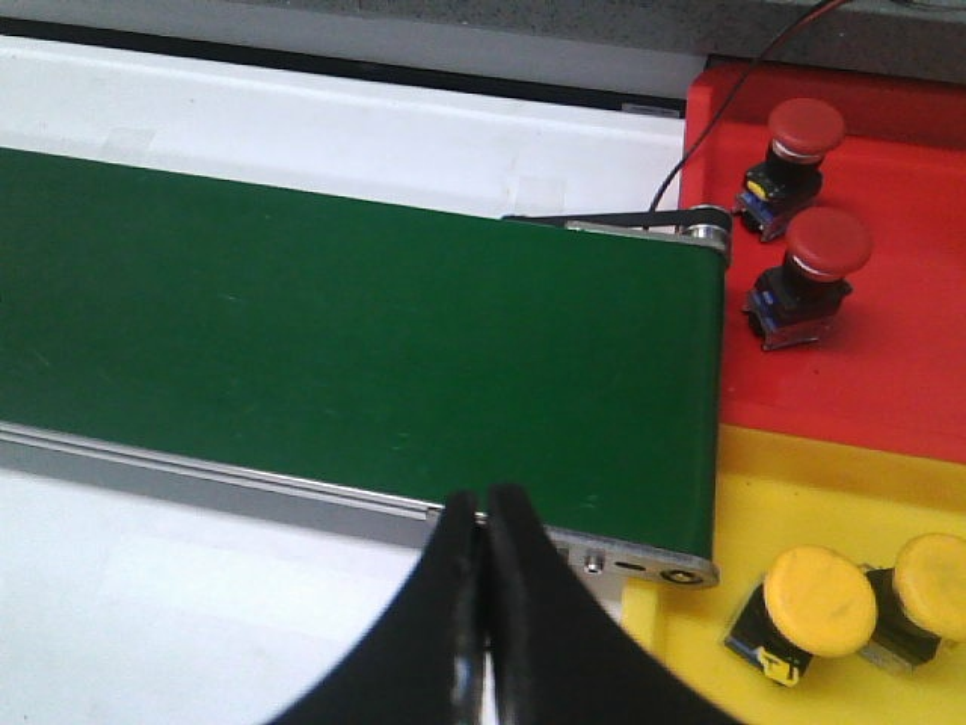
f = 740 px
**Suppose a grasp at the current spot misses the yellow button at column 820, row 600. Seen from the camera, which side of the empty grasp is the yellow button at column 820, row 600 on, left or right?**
Right

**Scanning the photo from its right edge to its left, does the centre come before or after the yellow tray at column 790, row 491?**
After

